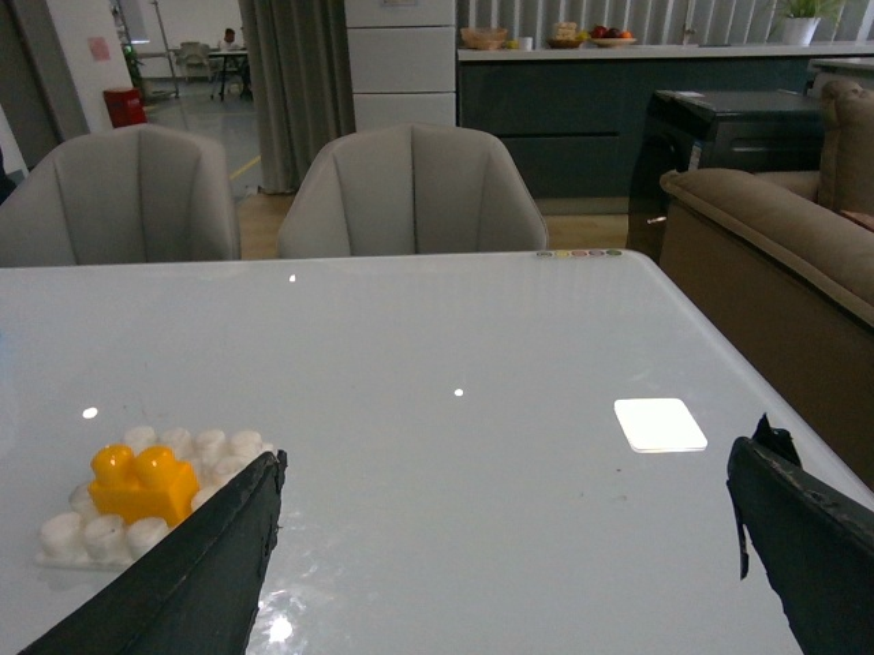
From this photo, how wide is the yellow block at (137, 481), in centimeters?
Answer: 5
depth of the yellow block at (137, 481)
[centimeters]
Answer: 38
